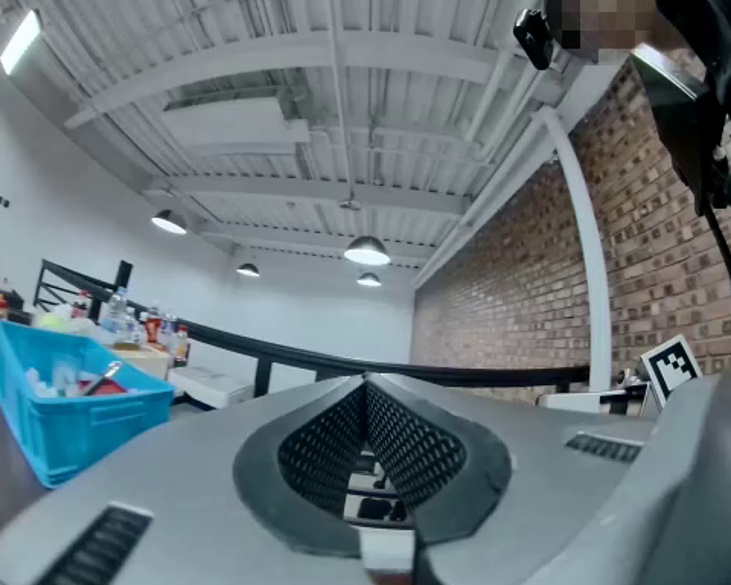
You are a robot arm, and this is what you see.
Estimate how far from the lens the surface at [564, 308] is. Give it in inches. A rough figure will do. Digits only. 58
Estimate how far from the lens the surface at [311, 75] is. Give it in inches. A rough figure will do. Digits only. 55
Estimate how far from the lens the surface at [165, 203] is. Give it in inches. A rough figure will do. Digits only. 128
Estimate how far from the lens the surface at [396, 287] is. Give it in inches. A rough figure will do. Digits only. 200
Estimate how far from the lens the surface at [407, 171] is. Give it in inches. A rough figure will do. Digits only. 99
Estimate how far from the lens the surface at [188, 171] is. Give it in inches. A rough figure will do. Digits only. 111
